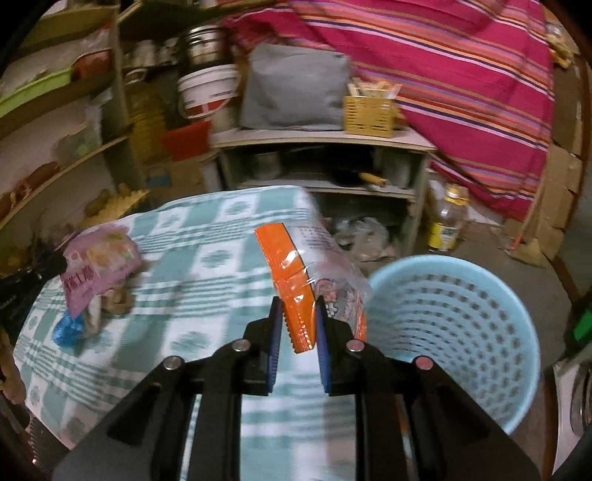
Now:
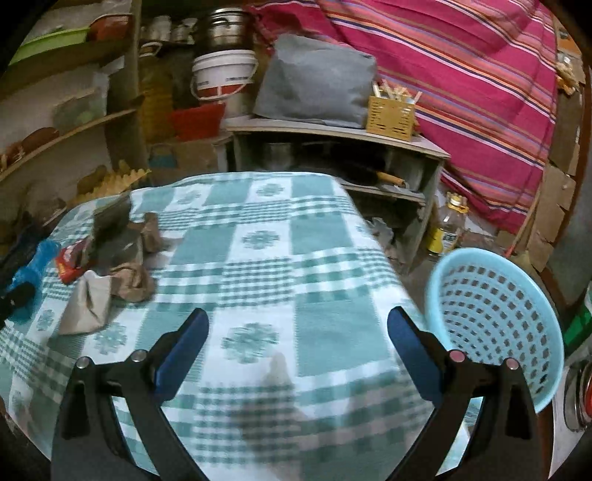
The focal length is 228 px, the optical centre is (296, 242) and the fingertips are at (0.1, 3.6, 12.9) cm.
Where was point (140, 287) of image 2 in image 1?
[121, 302]
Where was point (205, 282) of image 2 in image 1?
[167, 297]
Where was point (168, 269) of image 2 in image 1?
[144, 287]
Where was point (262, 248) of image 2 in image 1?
[215, 267]
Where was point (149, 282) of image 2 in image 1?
[128, 298]
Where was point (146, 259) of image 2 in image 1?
[128, 279]
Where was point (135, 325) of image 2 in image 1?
[118, 331]
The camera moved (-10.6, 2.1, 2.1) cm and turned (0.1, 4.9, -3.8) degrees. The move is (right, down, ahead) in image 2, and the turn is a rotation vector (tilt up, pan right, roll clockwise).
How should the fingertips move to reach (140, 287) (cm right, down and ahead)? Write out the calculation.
Same point in image 1: (121, 302)
Lens distortion: too large to triangulate
Depth ≈ 20.0 cm
Right of the camera ≈ -16.9 cm
Down from the camera ≈ 4.8 cm
From the fingertips = (right, down, depth) - fingertips = (-16.9, 4.8, 20.0) - (0.1, 3.6, 12.9) = (-17.0, 1.2, 7.1) cm
Would closing now pinch that exact spot? no
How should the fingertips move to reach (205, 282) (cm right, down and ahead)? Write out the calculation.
Same point in image 1: (167, 297)
Lens distortion: too large to triangulate
Depth ≈ 24.0 cm
Right of the camera ≈ -10.3 cm
Down from the camera ≈ 4.5 cm
From the fingertips = (right, down, depth) - fingertips = (-10.3, 4.5, 24.0) - (0.1, 3.6, 12.9) = (-10.4, 0.9, 11.1) cm
Would closing now pinch that exact spot? no
